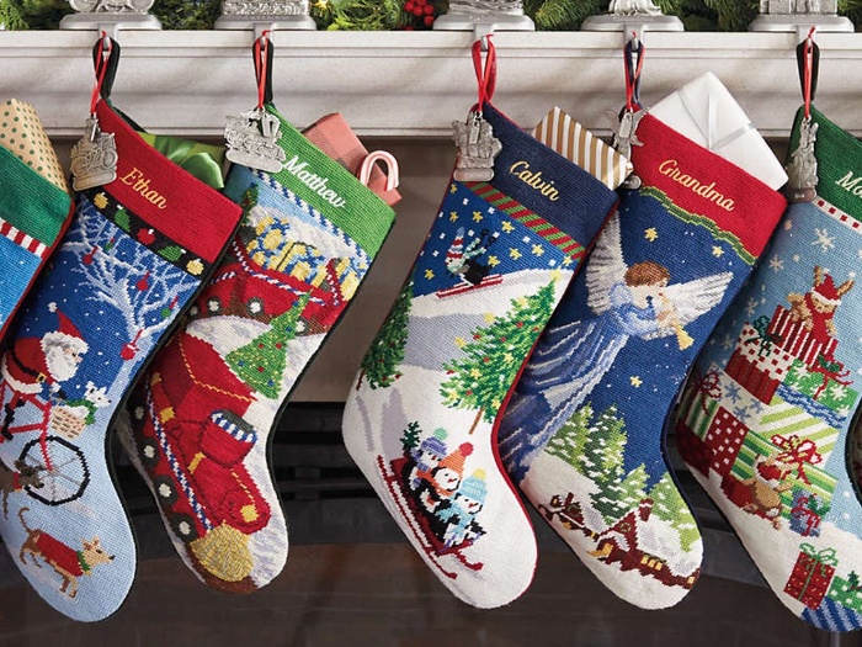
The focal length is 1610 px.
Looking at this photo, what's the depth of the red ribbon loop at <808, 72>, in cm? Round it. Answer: 152 cm
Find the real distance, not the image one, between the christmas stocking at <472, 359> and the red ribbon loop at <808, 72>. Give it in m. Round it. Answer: 0.42 m
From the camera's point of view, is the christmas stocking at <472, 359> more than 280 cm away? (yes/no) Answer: no
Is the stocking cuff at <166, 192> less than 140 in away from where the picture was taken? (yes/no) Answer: yes
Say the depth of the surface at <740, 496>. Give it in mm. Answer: 1581 mm
